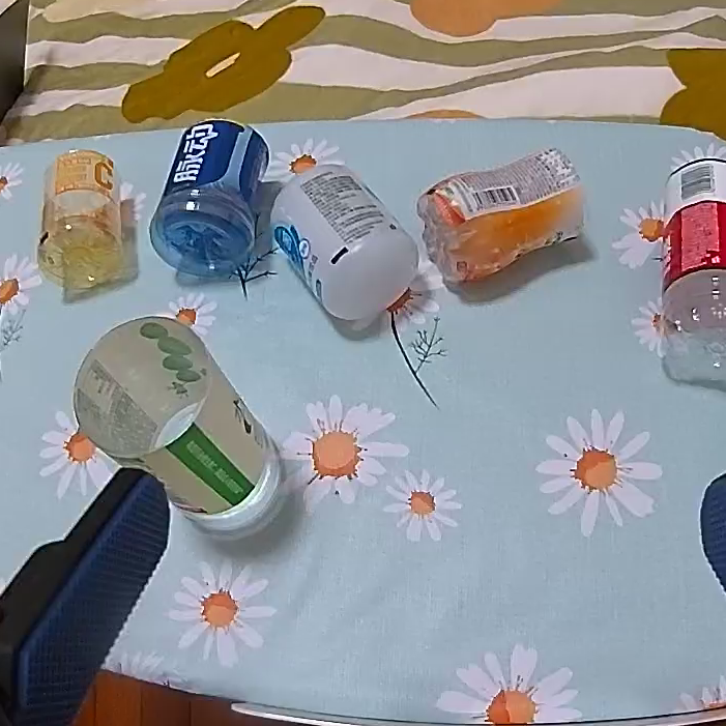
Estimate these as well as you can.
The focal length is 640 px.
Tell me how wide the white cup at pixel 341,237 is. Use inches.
2.4 in or so.

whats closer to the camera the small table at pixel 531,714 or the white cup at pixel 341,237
Looks like the small table.

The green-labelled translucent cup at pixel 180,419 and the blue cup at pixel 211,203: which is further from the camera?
Looks like the blue cup.

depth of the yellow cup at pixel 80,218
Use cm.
Roughly 35.6 cm from the viewpoint.

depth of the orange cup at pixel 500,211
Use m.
Roughly 0.343 m.

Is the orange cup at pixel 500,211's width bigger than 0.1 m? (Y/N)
N.

